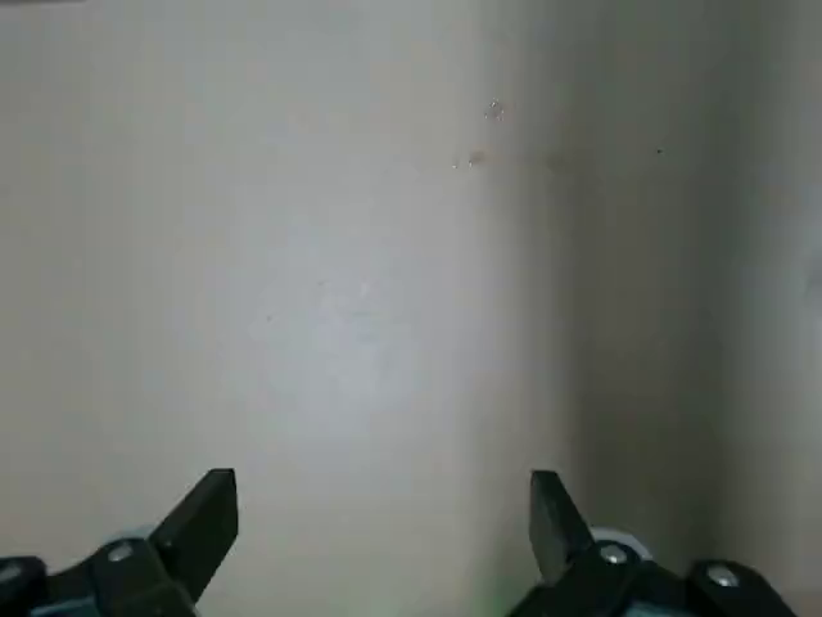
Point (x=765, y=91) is 0.0 in above the work surface.
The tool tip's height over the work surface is 16.6 in.
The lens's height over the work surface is 22.2 in.
